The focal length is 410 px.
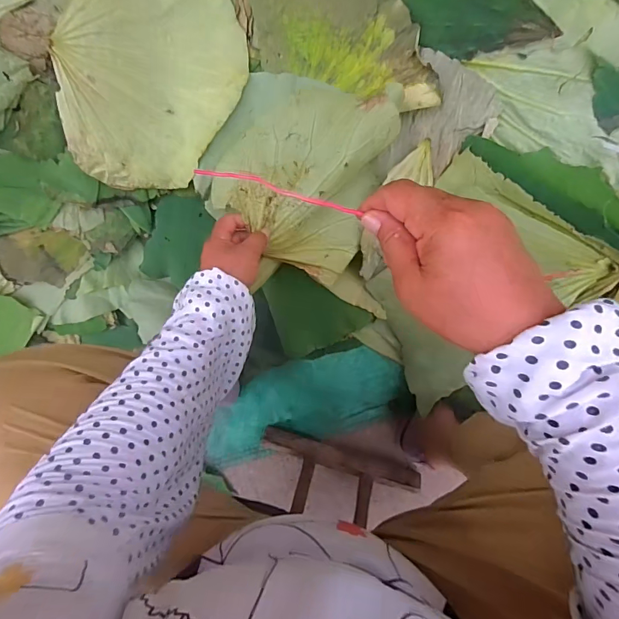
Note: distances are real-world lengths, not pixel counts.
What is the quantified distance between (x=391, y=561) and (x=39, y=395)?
1.142 feet

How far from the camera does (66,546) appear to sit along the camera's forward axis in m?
0.27

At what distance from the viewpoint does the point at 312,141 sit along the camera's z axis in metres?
0.58

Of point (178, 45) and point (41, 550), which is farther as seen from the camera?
point (178, 45)

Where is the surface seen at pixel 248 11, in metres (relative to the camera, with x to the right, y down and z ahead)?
(-0.106, -0.523, 0.651)

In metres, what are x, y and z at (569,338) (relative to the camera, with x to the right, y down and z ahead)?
(0.130, 0.012, 0.216)

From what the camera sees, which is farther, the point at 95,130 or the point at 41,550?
the point at 95,130

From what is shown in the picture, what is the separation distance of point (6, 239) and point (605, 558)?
868 millimetres

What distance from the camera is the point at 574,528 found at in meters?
0.26

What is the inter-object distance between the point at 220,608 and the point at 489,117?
0.75 metres

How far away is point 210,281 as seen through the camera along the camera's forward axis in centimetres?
43.6

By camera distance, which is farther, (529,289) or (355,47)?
(355,47)

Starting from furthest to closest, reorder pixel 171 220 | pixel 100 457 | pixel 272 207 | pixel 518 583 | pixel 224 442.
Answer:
pixel 224 442, pixel 171 220, pixel 272 207, pixel 518 583, pixel 100 457

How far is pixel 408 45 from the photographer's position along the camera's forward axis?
25.89 inches

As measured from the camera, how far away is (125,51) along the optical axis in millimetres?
601

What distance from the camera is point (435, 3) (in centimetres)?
61.5

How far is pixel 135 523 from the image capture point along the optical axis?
316 mm

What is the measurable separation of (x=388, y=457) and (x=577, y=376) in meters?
0.59

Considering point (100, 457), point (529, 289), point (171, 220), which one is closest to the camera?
point (529, 289)

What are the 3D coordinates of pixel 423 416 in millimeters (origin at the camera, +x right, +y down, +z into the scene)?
(177, 161, 682)

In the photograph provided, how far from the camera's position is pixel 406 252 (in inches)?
10.14

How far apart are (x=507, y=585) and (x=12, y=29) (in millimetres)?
894

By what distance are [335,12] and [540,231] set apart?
0.49 meters
